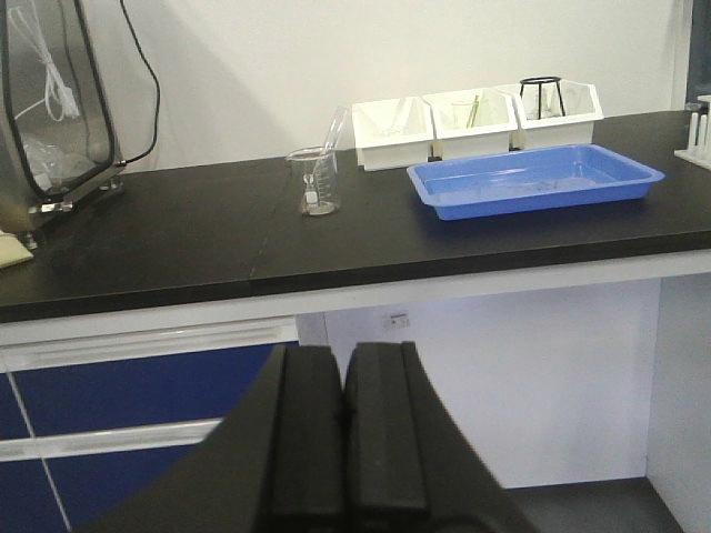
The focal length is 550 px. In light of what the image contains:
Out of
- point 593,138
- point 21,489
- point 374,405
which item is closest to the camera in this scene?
point 374,405

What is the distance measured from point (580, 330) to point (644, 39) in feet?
2.25

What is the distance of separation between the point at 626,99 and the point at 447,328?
0.71 m

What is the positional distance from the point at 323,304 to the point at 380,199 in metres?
0.28

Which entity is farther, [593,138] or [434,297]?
[593,138]

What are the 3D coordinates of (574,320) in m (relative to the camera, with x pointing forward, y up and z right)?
(1.086, -0.148, 0.471)

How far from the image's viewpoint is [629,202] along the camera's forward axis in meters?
0.74

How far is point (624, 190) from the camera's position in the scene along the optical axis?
0.73 m

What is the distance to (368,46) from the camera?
1262mm

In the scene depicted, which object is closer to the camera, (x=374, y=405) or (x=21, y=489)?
(x=374, y=405)

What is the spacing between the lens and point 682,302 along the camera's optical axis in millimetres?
977

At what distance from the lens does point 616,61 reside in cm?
125.4

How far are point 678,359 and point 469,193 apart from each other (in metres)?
0.54

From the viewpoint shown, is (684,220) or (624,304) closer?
(684,220)

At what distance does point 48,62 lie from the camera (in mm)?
1024

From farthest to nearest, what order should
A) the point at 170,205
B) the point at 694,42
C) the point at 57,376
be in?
the point at 694,42 → the point at 170,205 → the point at 57,376

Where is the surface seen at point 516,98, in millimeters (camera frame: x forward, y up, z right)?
(1052, 285, 344)

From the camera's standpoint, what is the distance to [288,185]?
106.9 cm

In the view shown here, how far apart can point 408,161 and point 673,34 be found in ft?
2.31

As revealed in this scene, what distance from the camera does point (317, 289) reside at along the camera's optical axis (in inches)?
26.53

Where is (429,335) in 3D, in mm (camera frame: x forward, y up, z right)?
(1107, -183, 186)

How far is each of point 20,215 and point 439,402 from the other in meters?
0.91

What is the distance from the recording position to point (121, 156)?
4.147 ft
